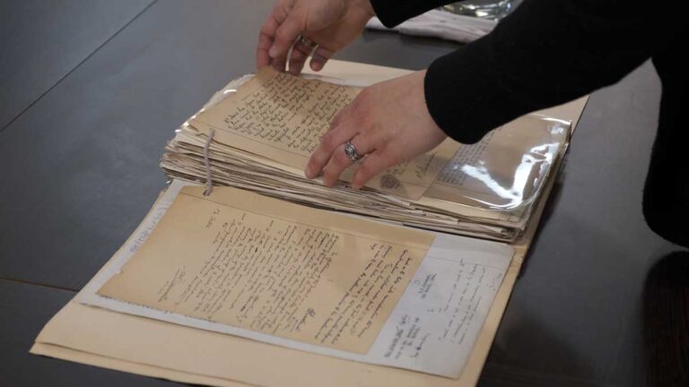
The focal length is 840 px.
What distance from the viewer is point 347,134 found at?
2.77 feet

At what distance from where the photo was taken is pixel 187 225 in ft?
2.81

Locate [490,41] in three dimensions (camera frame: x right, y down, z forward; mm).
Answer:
(131, -136, 750)

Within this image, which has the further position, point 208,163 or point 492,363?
point 208,163

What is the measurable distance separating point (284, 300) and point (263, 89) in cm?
34

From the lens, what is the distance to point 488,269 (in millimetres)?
785

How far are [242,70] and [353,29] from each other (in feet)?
0.57

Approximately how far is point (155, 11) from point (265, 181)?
0.58 m

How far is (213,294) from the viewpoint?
30.1 inches

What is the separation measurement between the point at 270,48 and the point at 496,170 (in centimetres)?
36

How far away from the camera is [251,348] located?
706mm

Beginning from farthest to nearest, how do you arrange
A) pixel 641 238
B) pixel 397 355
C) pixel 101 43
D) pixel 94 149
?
pixel 101 43 > pixel 94 149 > pixel 641 238 > pixel 397 355

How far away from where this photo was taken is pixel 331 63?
45.3 inches

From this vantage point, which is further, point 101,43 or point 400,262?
point 101,43

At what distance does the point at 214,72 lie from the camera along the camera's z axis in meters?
1.16

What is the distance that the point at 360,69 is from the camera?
1.14 meters

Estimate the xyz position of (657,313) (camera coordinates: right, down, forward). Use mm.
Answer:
(279, 107, 747)

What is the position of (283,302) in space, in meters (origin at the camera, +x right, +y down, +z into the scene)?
(-0.05, 0.10, 0.75)

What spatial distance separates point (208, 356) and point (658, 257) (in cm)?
44

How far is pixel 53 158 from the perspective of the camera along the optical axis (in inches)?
39.4

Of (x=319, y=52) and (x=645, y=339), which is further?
(x=319, y=52)

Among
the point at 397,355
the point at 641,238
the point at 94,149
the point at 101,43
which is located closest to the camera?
the point at 397,355

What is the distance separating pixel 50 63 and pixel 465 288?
30.3 inches
